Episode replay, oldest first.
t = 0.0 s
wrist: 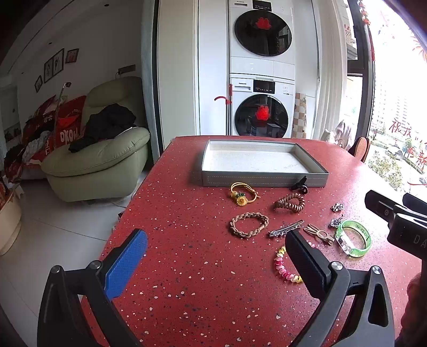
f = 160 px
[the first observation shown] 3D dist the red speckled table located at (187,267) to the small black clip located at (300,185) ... 26 centimetres.
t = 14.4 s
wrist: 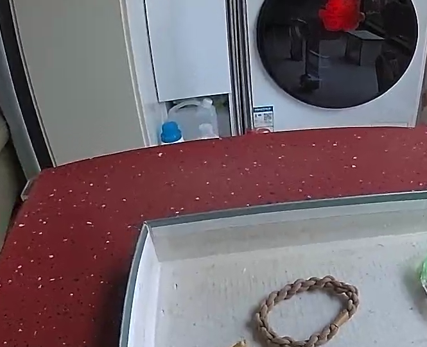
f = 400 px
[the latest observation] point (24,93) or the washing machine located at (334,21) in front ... Point (24,93).
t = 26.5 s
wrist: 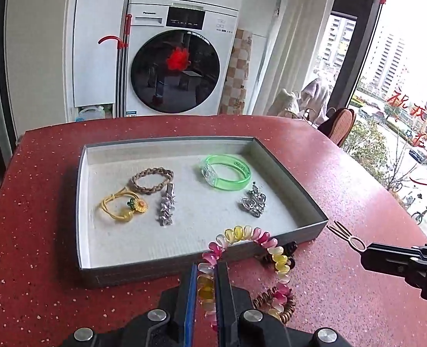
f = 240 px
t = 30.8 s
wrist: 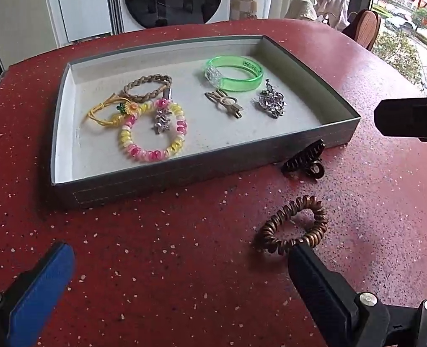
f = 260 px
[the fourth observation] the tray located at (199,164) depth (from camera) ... 19 centimetres.
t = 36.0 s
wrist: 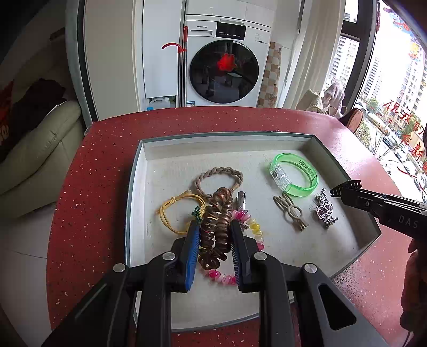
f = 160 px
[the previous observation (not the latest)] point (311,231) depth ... 18 centimetres.
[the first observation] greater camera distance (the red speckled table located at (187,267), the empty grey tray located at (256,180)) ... The empty grey tray.
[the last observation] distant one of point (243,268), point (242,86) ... Point (242,86).
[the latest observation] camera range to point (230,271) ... 14 centimetres.
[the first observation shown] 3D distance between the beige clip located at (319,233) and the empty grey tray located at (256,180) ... 16 centimetres.
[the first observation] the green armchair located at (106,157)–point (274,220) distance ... 99 centimetres.
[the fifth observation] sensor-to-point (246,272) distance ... 7 centimetres.
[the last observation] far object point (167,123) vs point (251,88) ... Point (251,88).
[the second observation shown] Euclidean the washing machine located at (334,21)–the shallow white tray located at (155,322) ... 108 centimetres.
